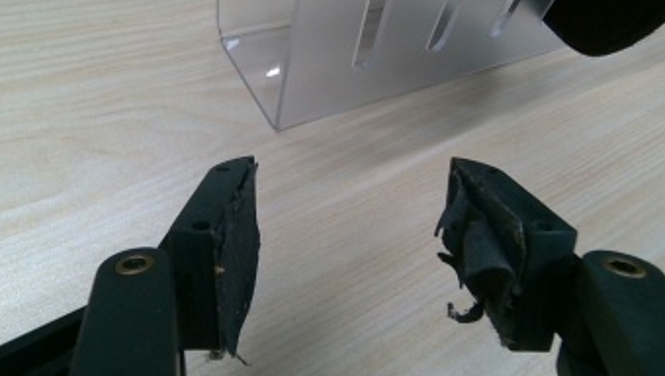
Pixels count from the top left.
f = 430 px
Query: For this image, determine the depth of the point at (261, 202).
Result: 15.9 cm
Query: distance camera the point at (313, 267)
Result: 15.0 cm
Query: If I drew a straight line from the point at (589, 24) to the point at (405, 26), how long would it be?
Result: 8.5 cm
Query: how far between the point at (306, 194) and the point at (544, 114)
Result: 14.2 cm
